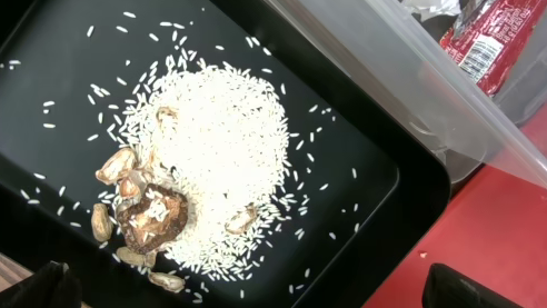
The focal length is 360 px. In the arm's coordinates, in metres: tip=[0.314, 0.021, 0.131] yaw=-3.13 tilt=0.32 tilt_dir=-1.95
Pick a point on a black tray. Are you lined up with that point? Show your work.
Black tray: at (6, 54)
Going straight down, the gripper lands at: (223, 176)
Gap right in the picture ≈ -0.123 m
Gap up in the picture ≈ 0.071 m
Picture right, in the arm's axes = (cos(yaw), sin(yaw)) = (cos(-3.13), sin(-3.13)) = (-1.000, -0.012)
Picture up, in the arm's axes = (-sin(yaw), cos(yaw)) = (0.012, -1.000)
Move = gap right · picture right + gap up · picture up = -0.123 · (-1.000, -0.012) + 0.071 · (0.012, -1.000) = (0.124, -0.070) m
Goal = tip + move = (0.314, 0.021) + (0.124, -0.070) = (0.438, -0.049) m
Length of the move = √(0.124² + (-0.070)²) = 0.142 m
Lined up (within 0.02 m)? 0.142 ≥ 0.02, so no
